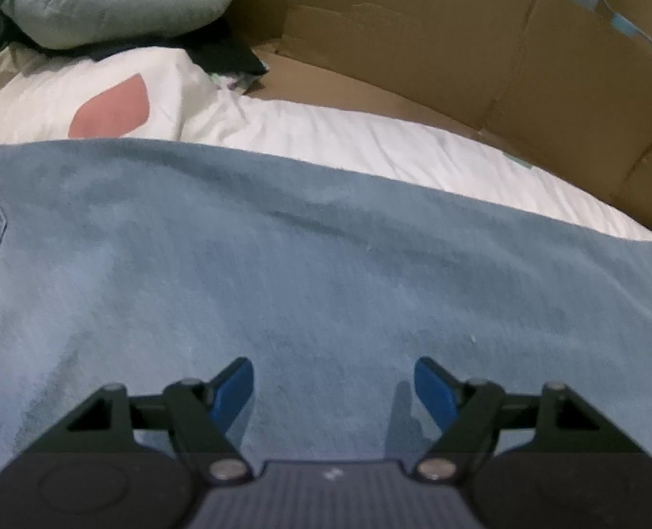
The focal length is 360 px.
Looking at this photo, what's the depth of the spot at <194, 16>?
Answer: Close to 28.6 cm.
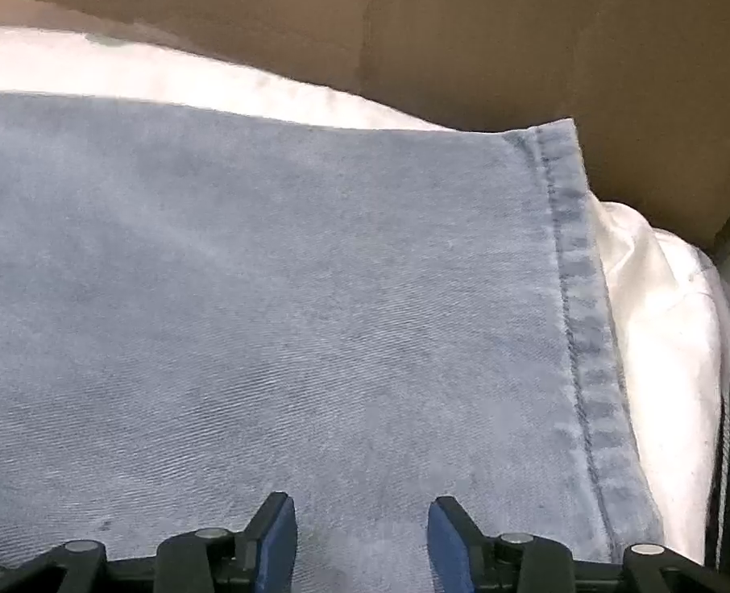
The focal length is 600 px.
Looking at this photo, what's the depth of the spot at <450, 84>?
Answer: Close to 31.2 cm.
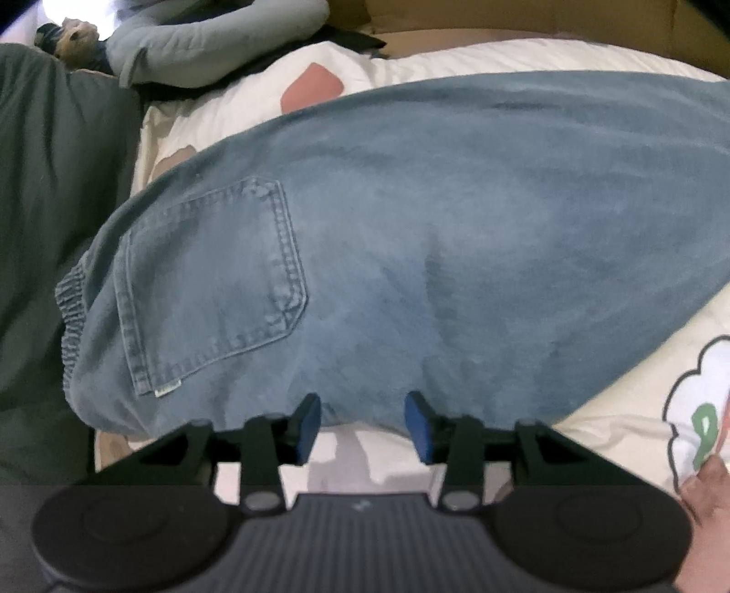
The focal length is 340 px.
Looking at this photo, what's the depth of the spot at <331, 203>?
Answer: Close to 24.7 cm.
